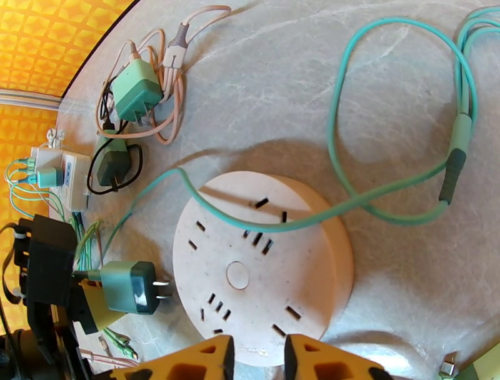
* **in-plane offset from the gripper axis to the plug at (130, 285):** 102 mm left / 55 mm down
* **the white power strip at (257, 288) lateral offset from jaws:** 2 mm left
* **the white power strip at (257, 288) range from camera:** 117 mm
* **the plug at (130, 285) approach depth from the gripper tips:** 75 mm
